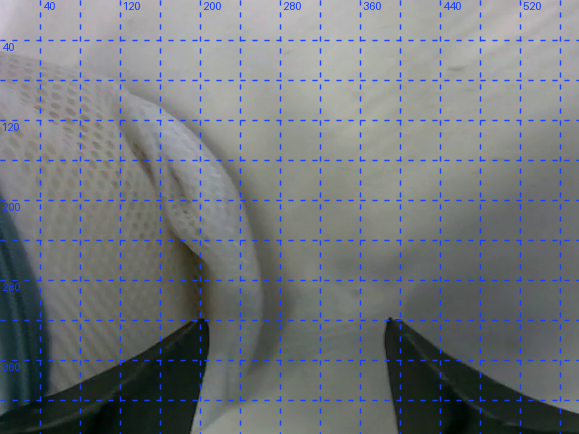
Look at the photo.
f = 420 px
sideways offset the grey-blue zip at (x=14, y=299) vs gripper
left 6.2 centimetres

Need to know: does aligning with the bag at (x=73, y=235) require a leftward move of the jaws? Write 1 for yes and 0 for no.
1

